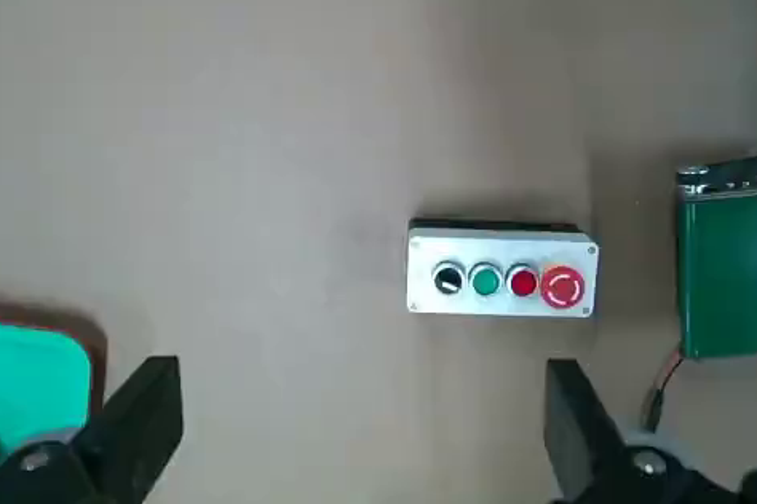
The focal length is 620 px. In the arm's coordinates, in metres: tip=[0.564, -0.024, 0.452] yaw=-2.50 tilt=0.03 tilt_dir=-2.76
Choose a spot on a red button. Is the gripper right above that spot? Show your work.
Red button: pixel (562, 286)
Where the gripper would land: (386, 157)
Gap right in the image ≈ 0.153 m
Gap up in the image ≈ -0.104 m
Image right, in the arm's axes = (cos(yaw), sin(yaw)) = (cos(-2.50), sin(-2.50)) = (-0.801, -0.598)
Image up, in the arm's axes = (-sin(yaw), cos(yaw)) = (0.598, -0.801)
Move = gap right × image right + gap up × image up = 0.153 × (-0.801, -0.598) + (-0.104) × (0.598, -0.801) = (-0.185, -0.008) m
Goal = tip + move = (0.564, -0.024) + (-0.185, -0.008) = (0.379, -0.032) m
Length of the move = √((-0.185)² + (-0.008)²) = 0.185 m
Lined up (within 0.02 m)? 0.185 ≥ 0.02, so no
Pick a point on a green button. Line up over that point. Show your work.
Green button: pixel (484, 275)
Where the gripper would land: (386, 157)
Gap right in the image ≈ 0.086 m
Gap up in the image ≈ -0.097 m
Image right, in the arm's axes = (cos(yaw), sin(yaw)) = (cos(-2.50), sin(-2.50)) = (-0.801, -0.598)
Image up, in the arm's axes = (-sin(yaw), cos(yaw)) = (0.598, -0.801)
Move = gap right × image right + gap up × image up = 0.086 × (-0.801, -0.598) + (-0.097) × (0.598, -0.801) = (-0.127, 0.026) m
Goal = tip + move = (0.564, -0.024) + (-0.127, 0.026) = (0.437, 0.002) m
Length of the move = √((-0.127)² + 0.026²) = 0.130 m
Lined up before the move (within 0.02 m)? 0.130 ≥ 0.02, so no
